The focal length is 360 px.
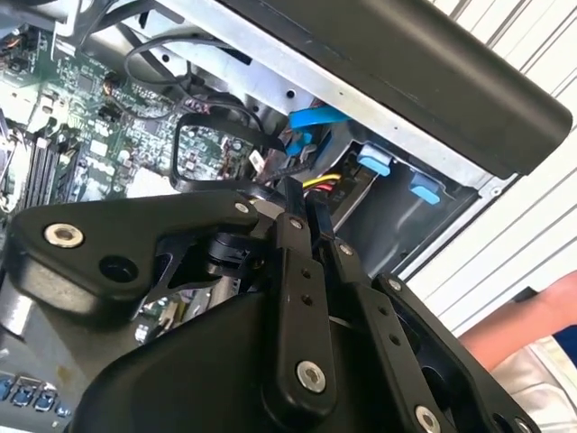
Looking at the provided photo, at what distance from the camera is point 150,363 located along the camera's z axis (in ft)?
0.199

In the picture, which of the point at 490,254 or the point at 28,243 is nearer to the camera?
the point at 28,243

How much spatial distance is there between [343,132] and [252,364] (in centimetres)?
13.5

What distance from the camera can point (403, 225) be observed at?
228 millimetres

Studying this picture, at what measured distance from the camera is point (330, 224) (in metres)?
0.141

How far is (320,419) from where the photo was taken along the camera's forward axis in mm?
61

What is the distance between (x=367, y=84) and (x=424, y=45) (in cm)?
2.4

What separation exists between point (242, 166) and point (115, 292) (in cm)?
27.3

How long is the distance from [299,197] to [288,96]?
0.094m

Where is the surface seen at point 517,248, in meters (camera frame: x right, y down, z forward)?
(0.266, 0.039, 0.409)

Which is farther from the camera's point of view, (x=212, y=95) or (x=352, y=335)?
(x=212, y=95)

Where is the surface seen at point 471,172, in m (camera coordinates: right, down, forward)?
(0.084, -0.019, 0.162)

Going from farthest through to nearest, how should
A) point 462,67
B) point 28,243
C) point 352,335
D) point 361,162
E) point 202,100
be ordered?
1. point 202,100
2. point 361,162
3. point 462,67
4. point 352,335
5. point 28,243

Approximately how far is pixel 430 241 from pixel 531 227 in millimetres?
273

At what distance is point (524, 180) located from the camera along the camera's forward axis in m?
0.354

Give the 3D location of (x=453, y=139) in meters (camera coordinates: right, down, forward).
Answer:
(0.071, -0.032, 0.152)

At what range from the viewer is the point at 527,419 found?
0.273 feet

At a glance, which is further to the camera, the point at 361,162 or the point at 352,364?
the point at 361,162

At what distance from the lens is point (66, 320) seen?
6.4 cm

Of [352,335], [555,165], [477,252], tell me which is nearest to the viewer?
[352,335]

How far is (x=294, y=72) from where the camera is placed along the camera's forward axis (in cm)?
13.9

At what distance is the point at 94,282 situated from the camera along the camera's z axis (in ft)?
0.209

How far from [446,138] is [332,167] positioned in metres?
0.055
